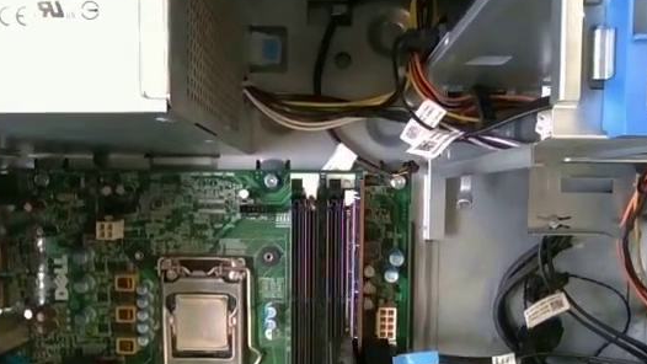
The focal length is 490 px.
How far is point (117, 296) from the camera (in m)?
0.281
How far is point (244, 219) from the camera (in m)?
0.279
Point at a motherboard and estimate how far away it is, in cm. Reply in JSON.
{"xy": [150, 293], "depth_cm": 28.0}
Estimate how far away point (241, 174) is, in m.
0.278
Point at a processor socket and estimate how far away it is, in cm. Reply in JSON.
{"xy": [207, 292], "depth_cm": 27.8}
